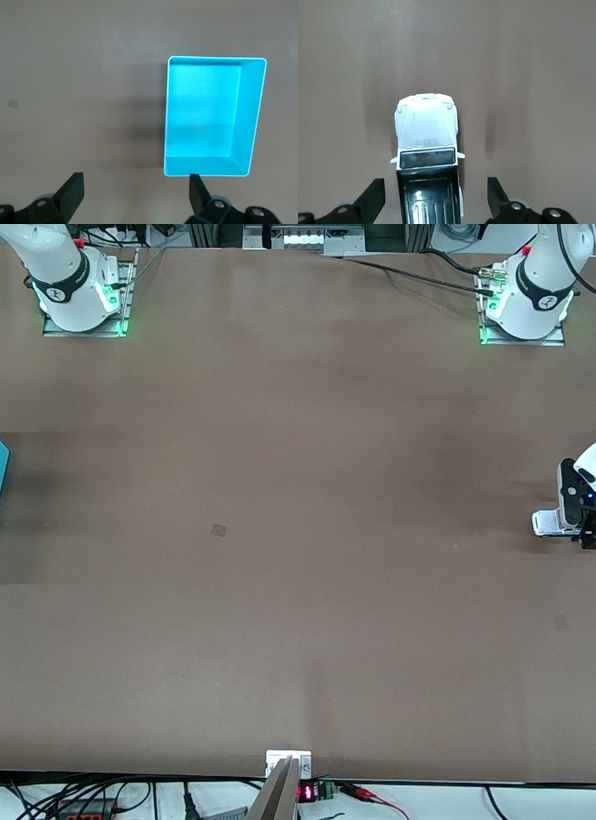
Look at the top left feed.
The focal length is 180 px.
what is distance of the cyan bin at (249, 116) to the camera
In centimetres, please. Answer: Approx. 49.2 centimetres.
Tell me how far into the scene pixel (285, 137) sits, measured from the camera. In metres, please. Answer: Approx. 0.582 metres.
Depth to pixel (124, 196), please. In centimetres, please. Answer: Approx. 62.2 centimetres.
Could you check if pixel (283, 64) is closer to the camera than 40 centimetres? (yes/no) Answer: No.
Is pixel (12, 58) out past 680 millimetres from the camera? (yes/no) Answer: No.
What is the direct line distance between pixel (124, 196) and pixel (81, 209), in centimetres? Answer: Approx. 16.5 centimetres.
